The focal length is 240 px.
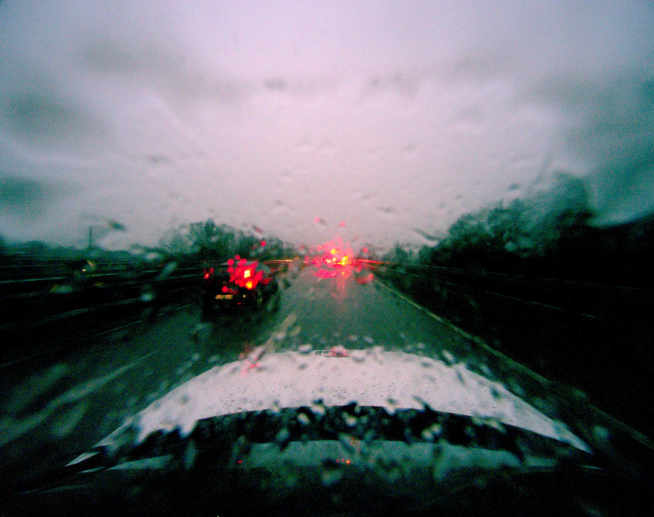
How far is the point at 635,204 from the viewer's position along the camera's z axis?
8113 millimetres

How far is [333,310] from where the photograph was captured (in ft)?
23.1

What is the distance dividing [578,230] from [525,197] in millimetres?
3395

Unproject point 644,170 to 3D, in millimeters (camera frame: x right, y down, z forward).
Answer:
(10490, -2871, 8196)

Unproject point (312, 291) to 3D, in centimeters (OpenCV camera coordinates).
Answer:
(-87, 155, 1121)

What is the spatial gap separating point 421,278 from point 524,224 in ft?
13.5

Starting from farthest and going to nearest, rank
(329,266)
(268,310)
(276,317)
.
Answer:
(329,266), (268,310), (276,317)

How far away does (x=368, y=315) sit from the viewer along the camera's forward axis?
651 cm

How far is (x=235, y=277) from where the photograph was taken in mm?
6061

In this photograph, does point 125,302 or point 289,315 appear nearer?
point 289,315

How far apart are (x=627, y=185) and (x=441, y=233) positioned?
812cm

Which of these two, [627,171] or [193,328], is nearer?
[193,328]

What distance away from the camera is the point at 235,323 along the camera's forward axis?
18.8 ft

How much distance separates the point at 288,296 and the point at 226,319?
3856mm

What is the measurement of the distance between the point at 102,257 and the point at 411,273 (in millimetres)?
25406

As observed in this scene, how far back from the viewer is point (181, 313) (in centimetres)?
564

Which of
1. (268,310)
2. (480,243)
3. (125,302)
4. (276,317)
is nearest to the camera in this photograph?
(276,317)

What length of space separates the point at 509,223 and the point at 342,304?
328 inches

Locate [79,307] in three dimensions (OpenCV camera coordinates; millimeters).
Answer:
(-5731, 1126, 5558)

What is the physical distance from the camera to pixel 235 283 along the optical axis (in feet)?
19.4

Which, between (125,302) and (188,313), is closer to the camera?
(188,313)

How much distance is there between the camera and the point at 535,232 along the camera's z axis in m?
8.98

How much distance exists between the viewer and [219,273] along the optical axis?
5.89 metres
